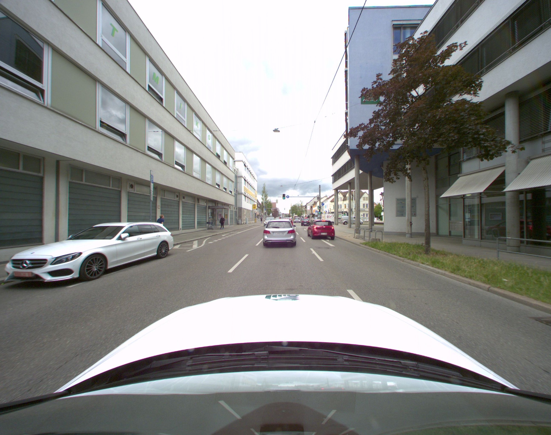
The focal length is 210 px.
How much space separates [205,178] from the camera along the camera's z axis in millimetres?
23051

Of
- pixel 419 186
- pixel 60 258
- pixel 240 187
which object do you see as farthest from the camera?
pixel 240 187

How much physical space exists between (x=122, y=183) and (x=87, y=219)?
2962mm

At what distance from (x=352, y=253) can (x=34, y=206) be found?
42.2ft

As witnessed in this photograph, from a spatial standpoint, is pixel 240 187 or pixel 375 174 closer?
pixel 375 174

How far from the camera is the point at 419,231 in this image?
1857 cm

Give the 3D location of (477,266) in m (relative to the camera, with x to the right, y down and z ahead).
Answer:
(5.65, 1.40, 5.88)

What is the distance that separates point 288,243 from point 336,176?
29.8 metres

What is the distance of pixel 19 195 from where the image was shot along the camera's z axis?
7384 mm

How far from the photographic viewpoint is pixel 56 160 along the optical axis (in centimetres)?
842

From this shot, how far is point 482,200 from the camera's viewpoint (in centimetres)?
1198

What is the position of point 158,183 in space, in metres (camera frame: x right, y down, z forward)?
(-8.31, -2.21, 14.11)

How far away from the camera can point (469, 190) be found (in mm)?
10529

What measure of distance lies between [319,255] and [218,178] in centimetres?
2402

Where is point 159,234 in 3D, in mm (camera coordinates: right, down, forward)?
(-4720, 703, 8148)

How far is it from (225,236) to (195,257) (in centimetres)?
912

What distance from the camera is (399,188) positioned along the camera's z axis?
758 inches

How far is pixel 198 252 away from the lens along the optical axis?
9.58 m

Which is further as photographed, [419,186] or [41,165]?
[419,186]

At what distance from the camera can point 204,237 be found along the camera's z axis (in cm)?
1648

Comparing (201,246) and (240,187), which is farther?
(240,187)

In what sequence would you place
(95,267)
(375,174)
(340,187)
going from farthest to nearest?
(340,187)
(375,174)
(95,267)

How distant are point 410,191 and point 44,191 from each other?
70.6ft
